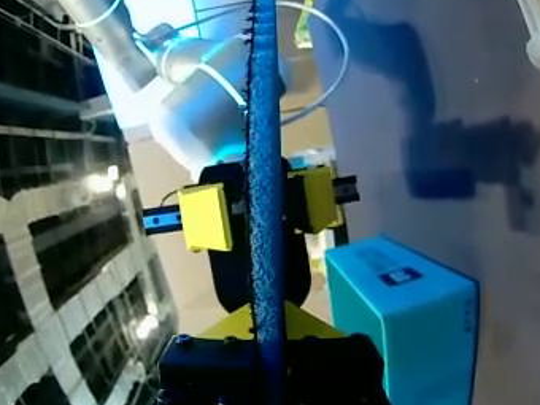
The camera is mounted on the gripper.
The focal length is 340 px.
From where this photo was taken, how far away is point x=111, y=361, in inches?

That's 195.0 in.

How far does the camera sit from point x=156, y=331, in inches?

Point x=156, y=331 sits about 259.3 in away.

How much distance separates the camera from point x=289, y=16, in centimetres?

Approximately 195.8 cm.

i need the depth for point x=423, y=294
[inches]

Close to 15.2 in.

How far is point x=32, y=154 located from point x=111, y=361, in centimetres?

Around 367.0 cm.

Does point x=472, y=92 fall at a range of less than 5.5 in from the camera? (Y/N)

N

